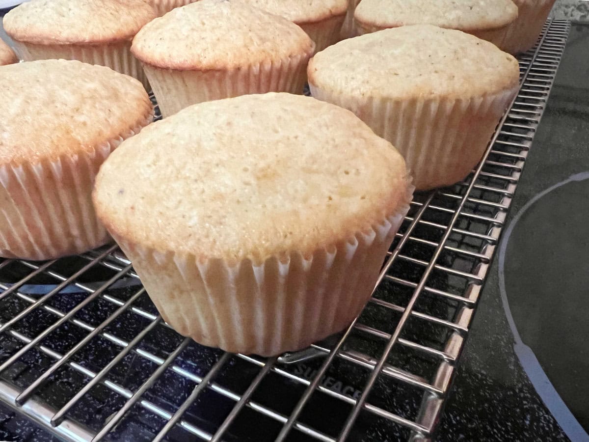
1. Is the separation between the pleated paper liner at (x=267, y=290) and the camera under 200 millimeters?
yes
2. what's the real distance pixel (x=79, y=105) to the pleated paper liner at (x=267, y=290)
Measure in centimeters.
8.6 centimeters
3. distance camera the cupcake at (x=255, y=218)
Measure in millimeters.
150 millimeters
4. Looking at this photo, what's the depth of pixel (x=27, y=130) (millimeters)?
185 millimeters
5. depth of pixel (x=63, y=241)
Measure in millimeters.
201 millimeters
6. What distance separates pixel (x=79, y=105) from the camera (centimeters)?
19.7 centimeters
